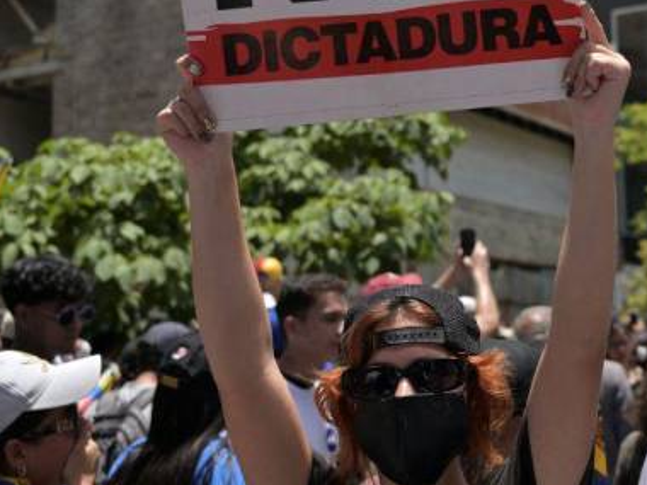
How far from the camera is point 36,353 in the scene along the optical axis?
4938 mm

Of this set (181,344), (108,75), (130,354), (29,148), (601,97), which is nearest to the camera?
(601,97)

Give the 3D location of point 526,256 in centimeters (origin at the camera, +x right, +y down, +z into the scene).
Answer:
(507, 35, 2966)

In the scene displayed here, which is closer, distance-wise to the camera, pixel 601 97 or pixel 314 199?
pixel 601 97

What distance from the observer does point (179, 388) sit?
3735 millimetres

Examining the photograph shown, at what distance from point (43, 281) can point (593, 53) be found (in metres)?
3.05

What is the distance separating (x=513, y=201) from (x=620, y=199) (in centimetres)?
721

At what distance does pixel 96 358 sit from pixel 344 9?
1.22 m

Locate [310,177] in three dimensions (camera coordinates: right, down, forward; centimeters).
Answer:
(-15, -80, 1480)

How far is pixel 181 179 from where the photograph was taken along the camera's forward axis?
14.7 m

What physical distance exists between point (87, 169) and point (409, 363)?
12.6 metres

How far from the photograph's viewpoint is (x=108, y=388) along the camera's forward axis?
7.16 m

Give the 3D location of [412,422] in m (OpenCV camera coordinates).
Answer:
(0.17, 0.34, 2.26)

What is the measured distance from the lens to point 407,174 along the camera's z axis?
15712 mm

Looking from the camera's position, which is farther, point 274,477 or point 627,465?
point 627,465

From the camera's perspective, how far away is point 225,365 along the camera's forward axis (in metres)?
2.37

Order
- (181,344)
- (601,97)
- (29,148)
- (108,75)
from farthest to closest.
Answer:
(29,148) > (108,75) > (181,344) > (601,97)

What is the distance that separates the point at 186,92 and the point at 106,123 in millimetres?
25217

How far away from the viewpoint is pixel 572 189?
2.23m

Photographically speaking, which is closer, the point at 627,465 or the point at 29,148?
the point at 627,465

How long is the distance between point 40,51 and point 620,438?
2424 cm

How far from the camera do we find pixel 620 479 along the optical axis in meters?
4.52

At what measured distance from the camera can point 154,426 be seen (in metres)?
3.77
